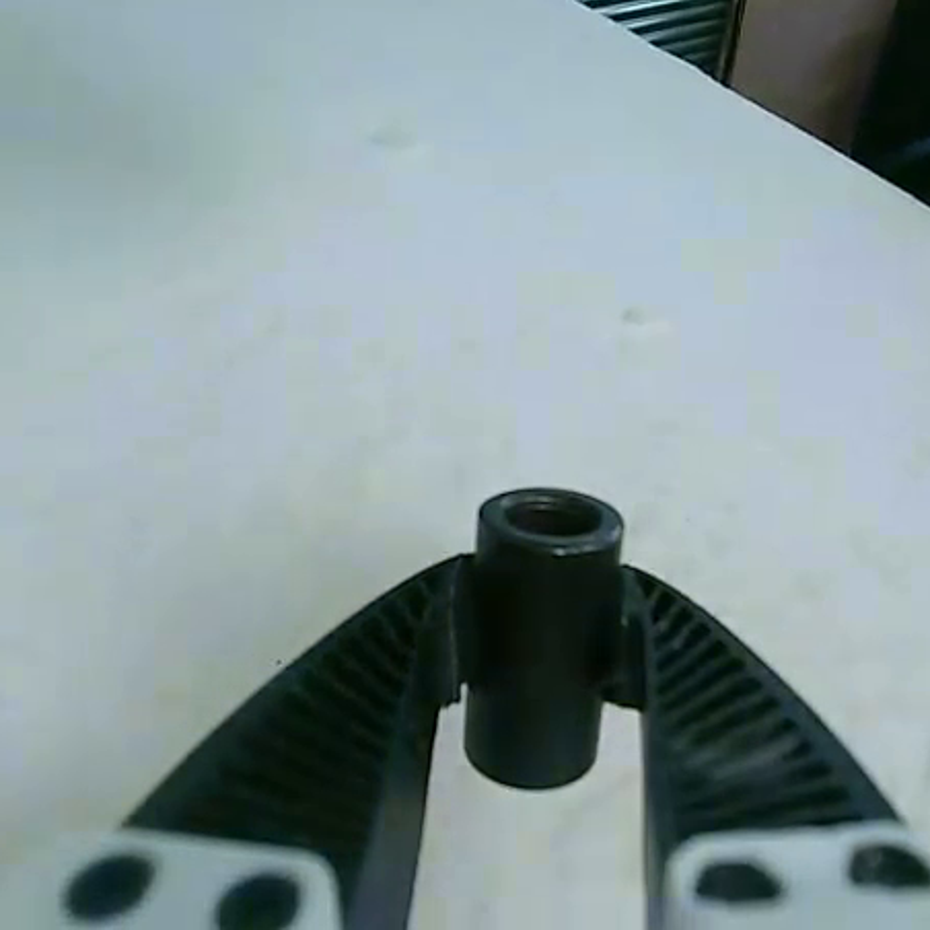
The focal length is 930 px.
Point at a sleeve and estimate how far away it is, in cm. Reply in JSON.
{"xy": [546, 645], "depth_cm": 12.5}
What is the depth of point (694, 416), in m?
0.32
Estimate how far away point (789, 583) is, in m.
0.27
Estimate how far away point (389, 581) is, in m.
0.24
